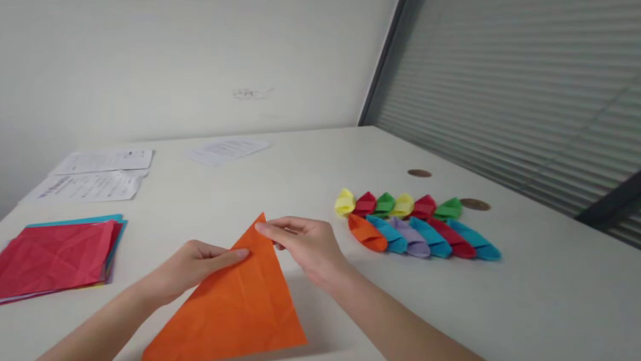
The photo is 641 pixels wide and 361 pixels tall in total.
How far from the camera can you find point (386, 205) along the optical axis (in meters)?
0.629

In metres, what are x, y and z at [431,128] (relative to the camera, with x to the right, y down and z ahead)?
(0.320, -0.203, 1.036)

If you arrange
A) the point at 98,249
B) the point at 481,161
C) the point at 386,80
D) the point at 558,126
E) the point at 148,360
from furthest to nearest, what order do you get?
the point at 386,80 > the point at 481,161 > the point at 558,126 > the point at 98,249 > the point at 148,360

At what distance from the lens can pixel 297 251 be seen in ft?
0.936

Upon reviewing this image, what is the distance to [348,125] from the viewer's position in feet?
4.569

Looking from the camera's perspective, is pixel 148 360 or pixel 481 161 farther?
pixel 481 161

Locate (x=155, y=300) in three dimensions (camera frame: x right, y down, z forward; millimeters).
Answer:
(-159, 156, 217)

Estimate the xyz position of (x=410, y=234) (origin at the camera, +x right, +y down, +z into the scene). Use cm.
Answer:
(15.3, 13.0, 54.3)

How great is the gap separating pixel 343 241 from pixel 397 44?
97.8 centimetres

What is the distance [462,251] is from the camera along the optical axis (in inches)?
20.51

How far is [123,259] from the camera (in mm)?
377

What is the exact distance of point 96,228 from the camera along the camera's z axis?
1.369 feet

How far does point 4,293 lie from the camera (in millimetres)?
260

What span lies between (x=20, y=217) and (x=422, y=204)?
0.864m

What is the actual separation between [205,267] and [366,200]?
1.432 feet

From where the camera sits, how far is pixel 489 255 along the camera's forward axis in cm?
52.0

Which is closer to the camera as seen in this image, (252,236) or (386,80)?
(252,236)

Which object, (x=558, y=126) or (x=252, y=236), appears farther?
(x=558, y=126)

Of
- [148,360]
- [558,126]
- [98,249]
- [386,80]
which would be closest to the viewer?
[148,360]

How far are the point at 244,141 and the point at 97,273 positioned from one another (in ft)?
2.473

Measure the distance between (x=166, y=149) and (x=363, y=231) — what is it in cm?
70.0

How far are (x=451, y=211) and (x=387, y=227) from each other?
6.36 inches

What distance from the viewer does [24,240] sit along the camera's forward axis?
352 mm
